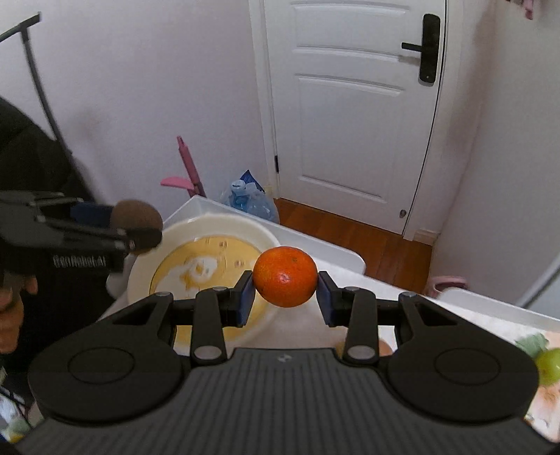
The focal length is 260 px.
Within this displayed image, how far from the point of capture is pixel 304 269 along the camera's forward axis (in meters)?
0.126

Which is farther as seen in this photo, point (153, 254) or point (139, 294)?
point (153, 254)

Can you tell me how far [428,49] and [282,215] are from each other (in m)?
1.158

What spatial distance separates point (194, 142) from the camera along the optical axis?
0.956 m

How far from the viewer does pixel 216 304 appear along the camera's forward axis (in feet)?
0.277

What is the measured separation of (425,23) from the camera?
24.94 inches

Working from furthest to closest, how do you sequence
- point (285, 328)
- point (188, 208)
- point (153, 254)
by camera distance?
point (188, 208)
point (153, 254)
point (285, 328)

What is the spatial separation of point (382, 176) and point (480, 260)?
71.2 centimetres

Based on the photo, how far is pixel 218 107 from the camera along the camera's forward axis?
3.297 feet

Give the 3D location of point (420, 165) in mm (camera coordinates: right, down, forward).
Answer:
(615, -221, 1034)

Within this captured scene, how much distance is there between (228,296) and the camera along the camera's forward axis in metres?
0.100

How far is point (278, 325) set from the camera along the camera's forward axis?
277 mm

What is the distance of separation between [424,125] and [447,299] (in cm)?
88.9

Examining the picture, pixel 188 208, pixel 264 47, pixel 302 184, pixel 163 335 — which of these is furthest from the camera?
pixel 302 184

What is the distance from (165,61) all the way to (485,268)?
3.642 feet

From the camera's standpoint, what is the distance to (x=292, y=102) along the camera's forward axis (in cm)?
116.5

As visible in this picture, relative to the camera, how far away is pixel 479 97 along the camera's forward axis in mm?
703

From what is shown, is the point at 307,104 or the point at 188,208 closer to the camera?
the point at 188,208

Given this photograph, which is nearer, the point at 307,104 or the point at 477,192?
the point at 477,192

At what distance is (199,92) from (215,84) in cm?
9.1

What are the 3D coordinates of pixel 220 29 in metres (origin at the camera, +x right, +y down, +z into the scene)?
(-0.247, -0.745, 0.829)

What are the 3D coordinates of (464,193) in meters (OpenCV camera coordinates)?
(0.736, -0.089, 0.869)

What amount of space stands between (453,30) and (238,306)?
106.2cm
